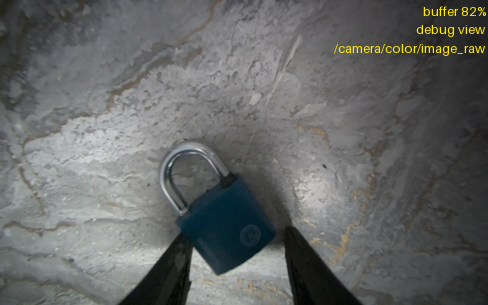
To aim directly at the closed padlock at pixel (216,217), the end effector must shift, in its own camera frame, up.
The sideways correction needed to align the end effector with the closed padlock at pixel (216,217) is one centimetre left.
